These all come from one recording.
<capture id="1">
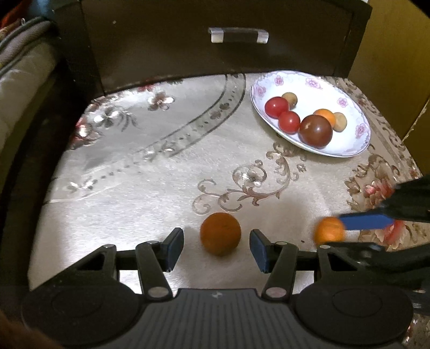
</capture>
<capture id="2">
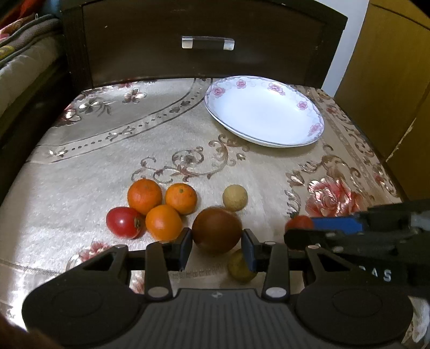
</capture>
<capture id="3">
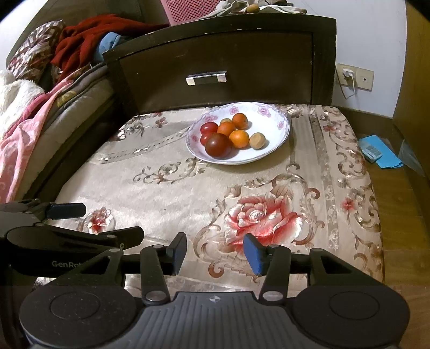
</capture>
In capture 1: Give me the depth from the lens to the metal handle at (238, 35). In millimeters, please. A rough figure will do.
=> 230
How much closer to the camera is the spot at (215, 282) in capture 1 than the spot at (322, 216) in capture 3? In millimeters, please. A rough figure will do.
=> 70
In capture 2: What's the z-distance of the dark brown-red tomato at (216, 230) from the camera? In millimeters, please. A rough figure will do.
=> 129
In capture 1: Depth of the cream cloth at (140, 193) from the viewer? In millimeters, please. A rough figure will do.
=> 194
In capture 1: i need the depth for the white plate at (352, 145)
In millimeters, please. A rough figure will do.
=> 219
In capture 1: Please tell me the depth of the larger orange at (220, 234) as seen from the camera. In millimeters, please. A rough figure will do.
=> 152
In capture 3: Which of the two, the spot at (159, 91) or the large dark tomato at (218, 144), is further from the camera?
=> spot at (159, 91)
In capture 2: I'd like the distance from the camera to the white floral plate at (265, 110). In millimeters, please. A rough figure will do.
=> 300
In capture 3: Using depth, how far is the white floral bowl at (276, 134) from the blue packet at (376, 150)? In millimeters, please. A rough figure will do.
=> 634
